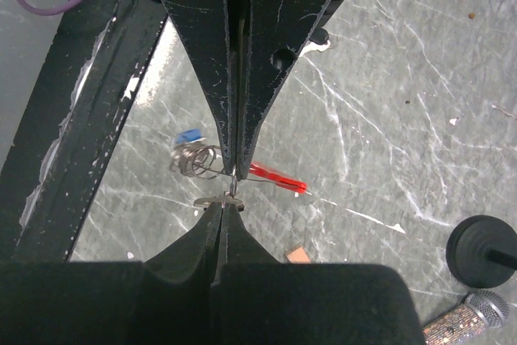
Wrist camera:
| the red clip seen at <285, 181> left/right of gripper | Right |
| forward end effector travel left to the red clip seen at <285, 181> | 19 cm |
